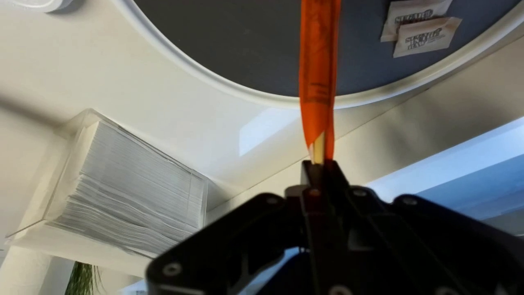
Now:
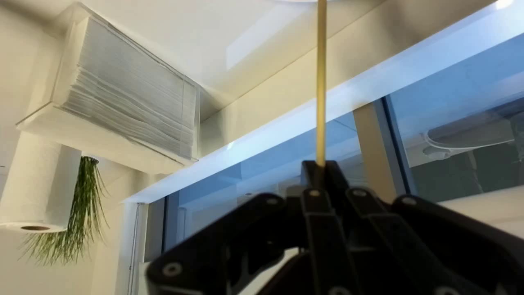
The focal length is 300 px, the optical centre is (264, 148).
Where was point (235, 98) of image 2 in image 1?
[244, 190]
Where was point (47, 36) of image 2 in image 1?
[57, 138]
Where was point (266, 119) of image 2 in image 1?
hidden
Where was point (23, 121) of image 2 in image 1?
[14, 236]
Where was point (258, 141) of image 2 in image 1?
hidden
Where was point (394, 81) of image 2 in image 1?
[414, 184]
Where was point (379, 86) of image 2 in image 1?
[398, 189]
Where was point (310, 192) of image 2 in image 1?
on the gripper
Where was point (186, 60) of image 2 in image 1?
[195, 156]
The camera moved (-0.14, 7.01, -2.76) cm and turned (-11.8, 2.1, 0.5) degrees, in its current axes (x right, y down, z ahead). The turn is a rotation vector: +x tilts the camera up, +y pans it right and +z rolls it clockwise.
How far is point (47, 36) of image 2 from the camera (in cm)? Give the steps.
Same point in image 1: (57, 138)
Lens distortion: small
With the camera's turn undone = (57, 138) rotated by (11.8, -2.1, -0.5) degrees = (34, 76)
Disparity in y = 76 - 36 = 40 px
Pixels from centre = 76 - 148 = -72 px
Depth = (focal length × move down - pixels from centre × move ahead) / disparity = (300 × 7.01 - (-72) × (-2.76)) / 40 = (2103 - 198.72) / 40 = 1904.28 / 40 = 47.6 cm
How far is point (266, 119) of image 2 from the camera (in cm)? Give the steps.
Same point in image 1: hidden, so can't triangulate
Depth ≈ 61.8 cm
